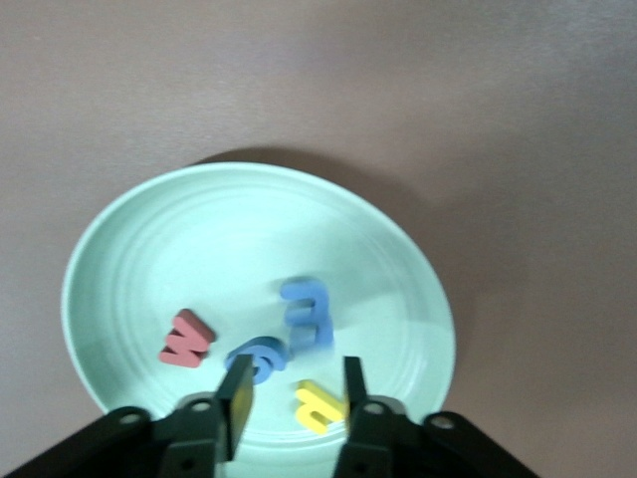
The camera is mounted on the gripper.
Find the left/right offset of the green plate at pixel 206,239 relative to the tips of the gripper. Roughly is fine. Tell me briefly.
My estimate is 5 cm to the left.
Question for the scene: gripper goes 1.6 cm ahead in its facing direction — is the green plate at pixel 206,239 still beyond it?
Yes.
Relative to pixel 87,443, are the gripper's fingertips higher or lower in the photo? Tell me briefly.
The gripper's fingertips are higher in the photo.
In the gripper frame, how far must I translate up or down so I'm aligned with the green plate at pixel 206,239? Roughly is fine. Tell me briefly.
6 cm up in the tool frame.
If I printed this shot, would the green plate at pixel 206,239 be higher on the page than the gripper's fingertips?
Yes.
